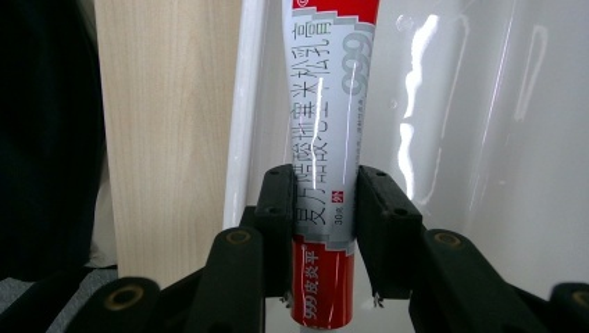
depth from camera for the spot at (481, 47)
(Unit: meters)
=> 0.219 m
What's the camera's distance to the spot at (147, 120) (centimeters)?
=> 22.8 cm
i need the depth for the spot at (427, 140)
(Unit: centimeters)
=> 23.2 cm
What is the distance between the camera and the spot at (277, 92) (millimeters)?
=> 224 mm
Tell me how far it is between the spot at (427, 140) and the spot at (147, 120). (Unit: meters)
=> 0.214 m
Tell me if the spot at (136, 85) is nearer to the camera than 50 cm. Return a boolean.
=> true
